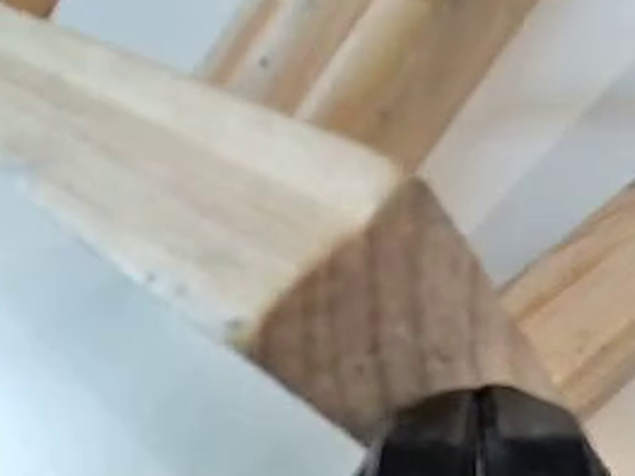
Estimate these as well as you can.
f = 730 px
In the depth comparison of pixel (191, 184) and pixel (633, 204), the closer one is pixel (191, 184).
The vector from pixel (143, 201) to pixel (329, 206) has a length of 0.030m.
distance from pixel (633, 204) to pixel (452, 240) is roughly 0.130m
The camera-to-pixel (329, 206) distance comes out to 0.089m.
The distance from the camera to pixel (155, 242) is 0.099m.
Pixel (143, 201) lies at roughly 0.106m from the camera.
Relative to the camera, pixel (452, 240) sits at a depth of 0.092m.
